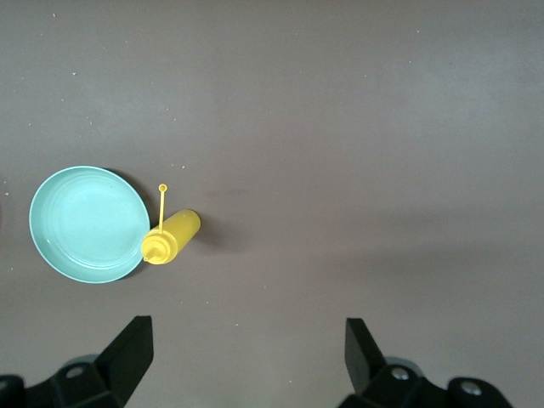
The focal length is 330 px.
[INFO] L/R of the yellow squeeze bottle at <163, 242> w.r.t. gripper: left
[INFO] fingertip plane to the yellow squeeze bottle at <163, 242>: 24.9 centimeters
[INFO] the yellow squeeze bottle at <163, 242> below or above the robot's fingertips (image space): above
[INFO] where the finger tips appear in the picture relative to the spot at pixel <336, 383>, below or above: above
